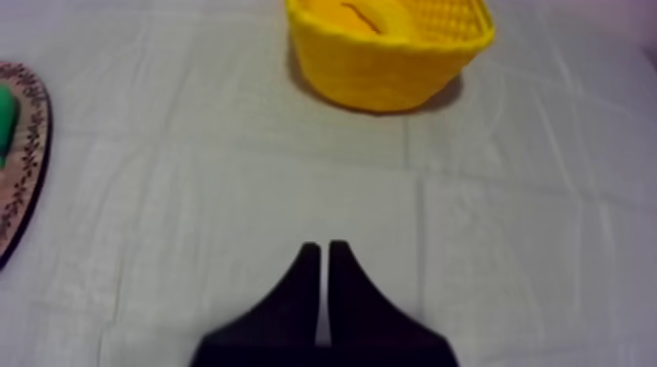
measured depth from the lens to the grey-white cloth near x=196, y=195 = 0.29 m.
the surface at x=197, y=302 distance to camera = 0.26 m.
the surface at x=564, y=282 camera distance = 0.31 m.
